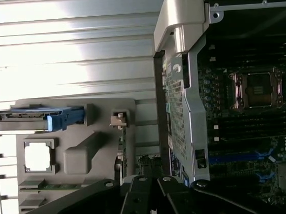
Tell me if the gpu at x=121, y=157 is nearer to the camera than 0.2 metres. no
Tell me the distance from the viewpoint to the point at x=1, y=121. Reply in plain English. The z-distance from the camera to the point at x=1, y=121 is 0.211 metres.
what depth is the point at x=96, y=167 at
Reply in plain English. The distance from the camera to the point at x=96, y=167 is 0.365 metres.
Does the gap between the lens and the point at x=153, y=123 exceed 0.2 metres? yes
